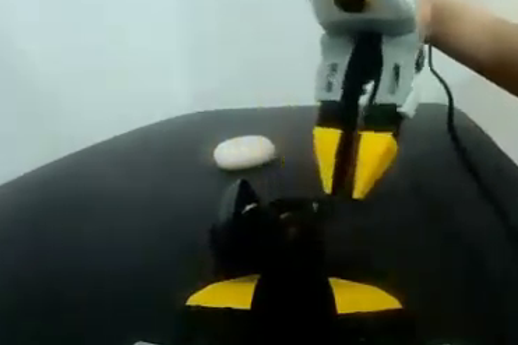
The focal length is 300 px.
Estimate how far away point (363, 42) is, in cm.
22.0
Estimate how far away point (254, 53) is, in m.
0.702
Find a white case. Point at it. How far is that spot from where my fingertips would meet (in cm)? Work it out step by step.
Where the fingertips would meet: pixel (287, 255), depth: about 12.4 cm
White case: pixel (245, 152), depth: about 29.1 cm
Ahead = object depth - fingertip depth = 29.1 - 12.4 = 16.7 cm
Right of the fingertips: about -4.5 cm
Down from the fingertips: about -3.9 cm
Distance = sqrt(ahead^2 + right^2 + down^2) = sqrt(16.7^2 + (-4.5)^2 + (-3.9)^2) = 17.7 cm
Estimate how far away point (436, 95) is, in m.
0.587
